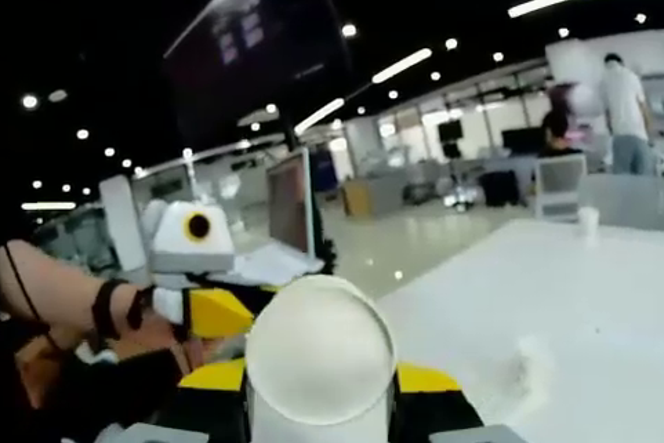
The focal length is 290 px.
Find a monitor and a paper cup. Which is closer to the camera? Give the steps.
Monitor: at (291, 215), depth ≈ 69.3 cm
Paper cup: at (322, 358), depth ≈ 9.3 cm
Compare the depths: 9.3 < 69.3
Answer: paper cup
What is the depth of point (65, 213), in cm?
417.4
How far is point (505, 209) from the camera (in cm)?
378.5
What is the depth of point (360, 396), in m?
0.087
